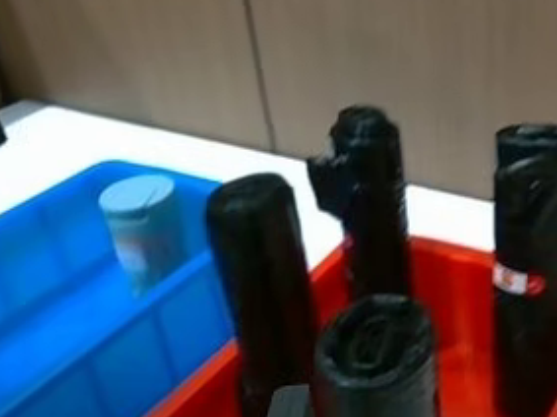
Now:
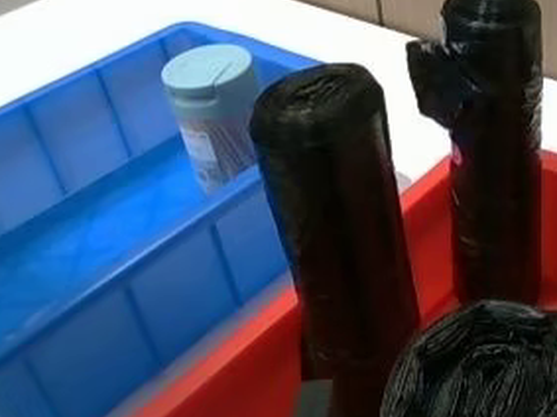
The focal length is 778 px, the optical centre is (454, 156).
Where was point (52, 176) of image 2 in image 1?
[0, 294]
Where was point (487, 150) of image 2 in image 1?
[370, 231]
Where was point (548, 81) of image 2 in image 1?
[409, 186]
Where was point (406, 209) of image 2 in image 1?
[313, 282]
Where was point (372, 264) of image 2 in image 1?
[292, 312]
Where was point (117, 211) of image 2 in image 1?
[56, 322]
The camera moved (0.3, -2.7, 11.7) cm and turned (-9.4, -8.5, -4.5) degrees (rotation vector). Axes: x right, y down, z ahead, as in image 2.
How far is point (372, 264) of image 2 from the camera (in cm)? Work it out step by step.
Same point in image 1: (292, 312)
Lens distortion: small
Corrected for the turn = (292, 312) rotated by (9.4, 8.5, 4.5) degrees = (405, 172)
Disparity in y = 172 - 264 = -92 px
Pixels from centre = 172 - 156 = 16 px
Depth = (focal length * move down - pixels from centre * move ahead) / disparity = (778 * (-2.7) - 16 * 11.7) / (-92) = (-2100.6 - 187.2) / (-92) = -2287.8 / (-92) = 24.9 cm
